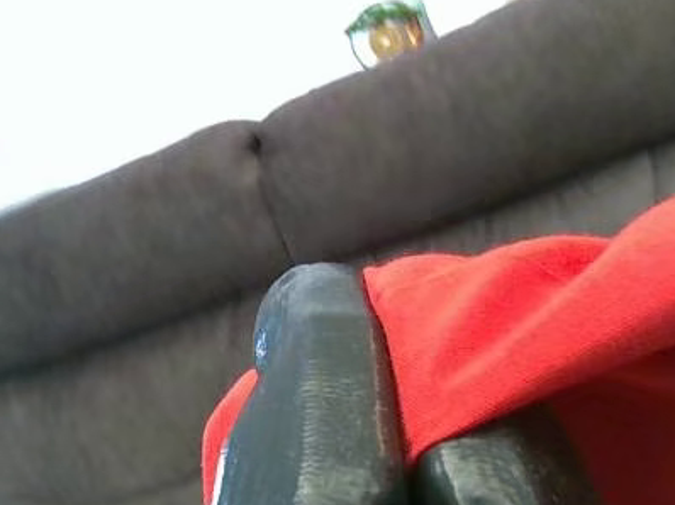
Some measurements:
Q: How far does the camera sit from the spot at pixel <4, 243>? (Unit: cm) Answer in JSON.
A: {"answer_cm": 87.0}
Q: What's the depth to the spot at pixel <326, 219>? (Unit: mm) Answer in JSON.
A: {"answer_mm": 801}
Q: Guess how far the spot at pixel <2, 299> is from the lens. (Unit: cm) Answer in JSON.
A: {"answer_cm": 86.3}
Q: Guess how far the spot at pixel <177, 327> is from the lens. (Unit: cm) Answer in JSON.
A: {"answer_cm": 86.5}
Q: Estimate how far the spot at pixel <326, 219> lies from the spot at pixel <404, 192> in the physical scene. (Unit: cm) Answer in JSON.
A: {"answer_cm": 9.7}
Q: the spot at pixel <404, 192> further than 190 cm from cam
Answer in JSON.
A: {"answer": false}
